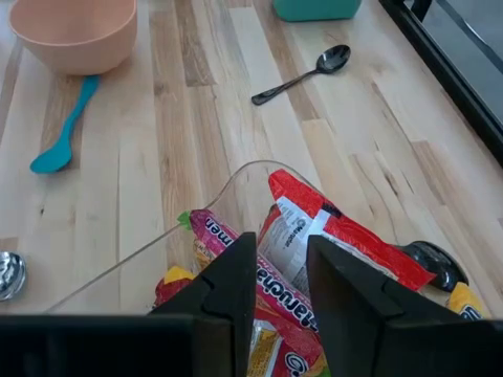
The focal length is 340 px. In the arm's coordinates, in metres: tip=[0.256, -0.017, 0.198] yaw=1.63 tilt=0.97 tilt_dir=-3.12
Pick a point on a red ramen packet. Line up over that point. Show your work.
Red ramen packet: pixel (304, 216)
Spot straight below the gripper: (260, 324)
Gap right in the image: about 0.029 m
Gap up in the image: about 0.065 m
Image right, in the arm's axes = (cos(yaw), sin(yaw)) = (cos(1.63), sin(1.63)) = (-0.059, 0.998)
Image up, in the arm's axes = (-sin(yaw), cos(yaw)) = (-0.998, -0.059)
Move = gap right * image right + gap up * image up = 0.029 * (-0.059, 0.998) + 0.065 * (-0.998, -0.059) = (-0.067, 0.025) m
Goal = tip + move = (0.256, -0.017) + (-0.067, 0.025) = (0.189, 0.008) m
Distance to move = sqrt((-0.067)^2 + 0.025^2) = 0.072 m
Lined up before the move (within 0.02 m)? 0.072 >= 0.02, so no
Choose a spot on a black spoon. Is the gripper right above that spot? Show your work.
Black spoon: pixel (333, 58)
Spot straight below the gripper: (260, 324)
Gap right in the image: about 0.116 m
Gap up in the image: about 0.379 m
Image right, in the arm's axes = (cos(yaw), sin(yaw)) = (cos(1.63), sin(1.63)) = (-0.059, 0.998)
Image up, in the arm's axes = (-sin(yaw), cos(yaw)) = (-0.998, -0.059)
Move = gap right * image right + gap up * image up = 0.116 * (-0.059, 0.998) + 0.379 * (-0.998, -0.059) = (-0.385, 0.093) m
Goal = tip + move = (0.256, -0.017) + (-0.385, 0.093) = (-0.129, 0.076) m
Distance to move = sqrt((-0.385)^2 + 0.093^2) = 0.396 m
Lined up (within 0.02 m)? 0.396 >= 0.02, so no
